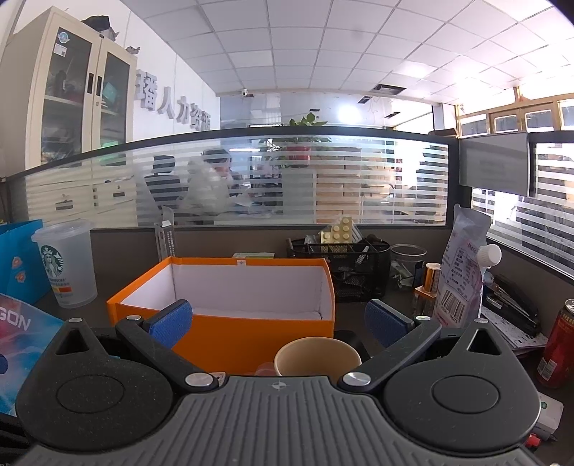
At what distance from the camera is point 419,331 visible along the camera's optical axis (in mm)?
75

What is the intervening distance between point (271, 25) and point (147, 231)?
9.019 ft

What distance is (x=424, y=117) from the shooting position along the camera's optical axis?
4.567 meters

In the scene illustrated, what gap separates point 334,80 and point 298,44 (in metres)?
1.447

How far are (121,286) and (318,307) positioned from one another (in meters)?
0.469

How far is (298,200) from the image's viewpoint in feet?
1.888

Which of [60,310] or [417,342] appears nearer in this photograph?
[417,342]

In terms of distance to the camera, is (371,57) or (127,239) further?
(371,57)

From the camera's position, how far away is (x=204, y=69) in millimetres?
3258

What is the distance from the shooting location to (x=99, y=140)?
1.092 metres

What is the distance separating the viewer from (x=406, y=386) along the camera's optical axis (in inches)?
1.96

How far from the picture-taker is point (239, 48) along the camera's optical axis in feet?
8.943

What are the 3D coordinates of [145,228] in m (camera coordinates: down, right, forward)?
(-0.023, -0.322, 0.601)

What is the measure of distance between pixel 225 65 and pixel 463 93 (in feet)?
13.483

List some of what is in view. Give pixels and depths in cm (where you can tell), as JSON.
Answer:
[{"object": "mesh organiser", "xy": [344, 265]}, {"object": "pouch", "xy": [463, 276], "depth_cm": 24.0}, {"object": "red can", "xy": [558, 348]}]

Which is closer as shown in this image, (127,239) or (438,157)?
(438,157)

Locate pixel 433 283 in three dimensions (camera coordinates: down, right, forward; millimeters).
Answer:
(64, 220, 327)

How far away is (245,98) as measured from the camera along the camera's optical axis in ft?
15.098
